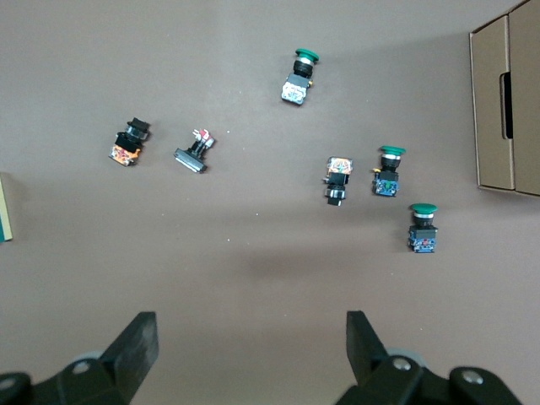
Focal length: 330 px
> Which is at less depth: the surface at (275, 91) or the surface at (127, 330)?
surface at (127, 330)
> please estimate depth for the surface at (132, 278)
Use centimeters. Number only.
59.2
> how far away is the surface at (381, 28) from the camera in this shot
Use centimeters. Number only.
51.4
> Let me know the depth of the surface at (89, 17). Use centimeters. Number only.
52.0
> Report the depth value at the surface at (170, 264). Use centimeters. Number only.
58.5
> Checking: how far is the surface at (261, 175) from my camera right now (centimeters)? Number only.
55.5
